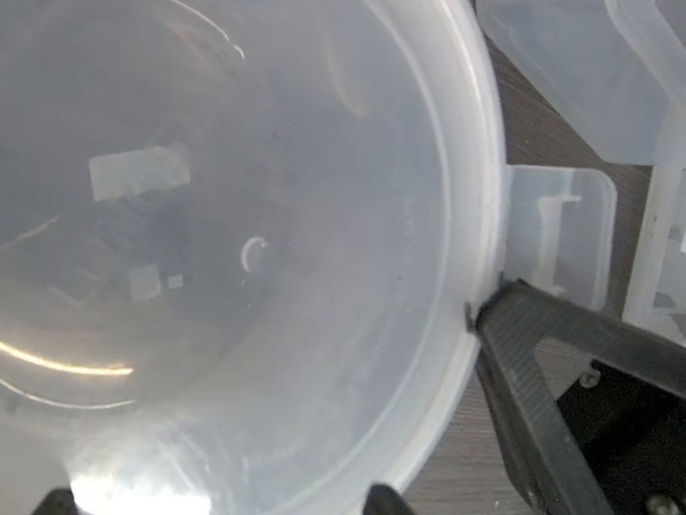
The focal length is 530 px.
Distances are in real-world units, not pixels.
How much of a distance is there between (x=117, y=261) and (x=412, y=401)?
0.315 ft

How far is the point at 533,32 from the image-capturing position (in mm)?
262

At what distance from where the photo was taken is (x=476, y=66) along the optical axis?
0.422ft

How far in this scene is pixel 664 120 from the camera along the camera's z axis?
29.3cm

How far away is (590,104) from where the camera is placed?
1.003 ft

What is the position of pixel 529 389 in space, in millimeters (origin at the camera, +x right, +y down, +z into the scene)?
(42, 29, 143)

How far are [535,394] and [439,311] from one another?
1.08 inches

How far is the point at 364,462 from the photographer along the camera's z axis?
148mm

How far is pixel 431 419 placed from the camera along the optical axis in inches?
5.92

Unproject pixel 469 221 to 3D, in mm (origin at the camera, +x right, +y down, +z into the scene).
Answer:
(30, -9, 146)

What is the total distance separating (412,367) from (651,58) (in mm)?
173

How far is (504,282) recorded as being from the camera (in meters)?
0.148

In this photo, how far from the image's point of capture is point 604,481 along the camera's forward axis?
15.9 cm

